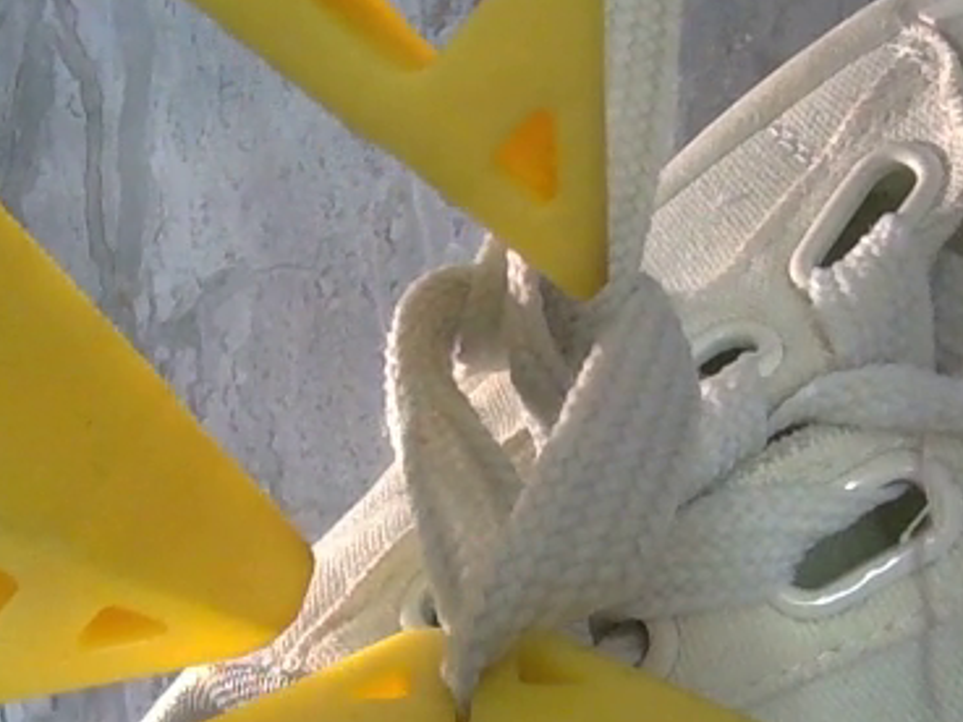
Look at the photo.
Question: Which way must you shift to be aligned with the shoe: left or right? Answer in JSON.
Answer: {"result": "right"}

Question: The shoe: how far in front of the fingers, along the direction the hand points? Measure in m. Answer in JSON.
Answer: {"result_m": 0.022}

